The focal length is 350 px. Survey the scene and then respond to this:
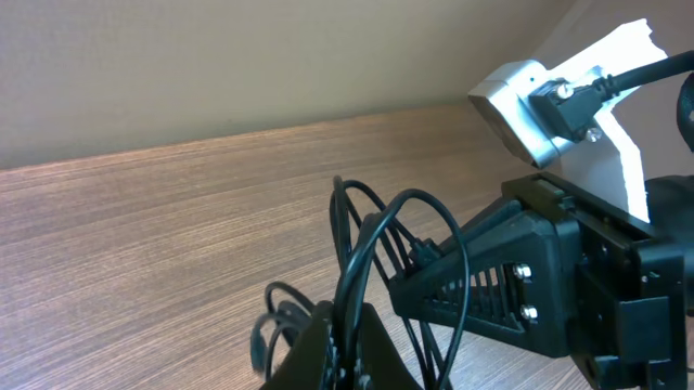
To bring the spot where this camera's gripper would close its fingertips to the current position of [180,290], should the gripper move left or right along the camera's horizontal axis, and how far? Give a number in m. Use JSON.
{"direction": "left", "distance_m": 0.177}

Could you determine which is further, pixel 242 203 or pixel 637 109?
pixel 637 109

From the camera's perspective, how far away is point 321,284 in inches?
16.90

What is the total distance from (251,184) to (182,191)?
87mm

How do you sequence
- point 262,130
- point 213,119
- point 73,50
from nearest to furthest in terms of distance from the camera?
point 73,50, point 213,119, point 262,130

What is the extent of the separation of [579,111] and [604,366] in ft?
0.32

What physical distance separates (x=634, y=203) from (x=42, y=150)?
0.54 metres

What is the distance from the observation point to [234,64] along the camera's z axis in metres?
0.45

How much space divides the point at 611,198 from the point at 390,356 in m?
0.14

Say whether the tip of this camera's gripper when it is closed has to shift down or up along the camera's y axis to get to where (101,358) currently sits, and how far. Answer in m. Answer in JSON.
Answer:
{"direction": "down", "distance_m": 0.113}

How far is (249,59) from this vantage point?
453 millimetres

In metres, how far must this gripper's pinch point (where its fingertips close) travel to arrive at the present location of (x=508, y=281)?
0.10

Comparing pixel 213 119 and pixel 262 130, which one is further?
pixel 262 130

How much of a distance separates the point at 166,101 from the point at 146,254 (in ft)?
0.63

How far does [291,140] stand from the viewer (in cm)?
56.2

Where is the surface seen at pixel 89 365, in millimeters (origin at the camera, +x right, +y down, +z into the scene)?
(-230, 151, 309)

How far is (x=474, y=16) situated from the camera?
61.8cm

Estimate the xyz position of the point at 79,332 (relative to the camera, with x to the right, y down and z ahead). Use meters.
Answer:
(-0.248, 0.126, 0.322)

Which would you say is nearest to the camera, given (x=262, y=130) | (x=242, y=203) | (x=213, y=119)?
(x=242, y=203)

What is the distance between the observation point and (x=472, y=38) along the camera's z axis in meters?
0.67

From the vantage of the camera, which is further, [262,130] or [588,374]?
[262,130]

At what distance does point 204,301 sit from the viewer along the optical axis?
373 millimetres

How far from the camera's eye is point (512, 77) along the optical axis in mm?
140

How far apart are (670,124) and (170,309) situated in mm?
889

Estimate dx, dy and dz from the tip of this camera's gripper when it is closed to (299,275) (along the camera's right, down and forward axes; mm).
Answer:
(-57, 63, 331)

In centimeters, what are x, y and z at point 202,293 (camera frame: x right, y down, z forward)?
(-15.7, 10.5, 37.8)

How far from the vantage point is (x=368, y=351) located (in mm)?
66
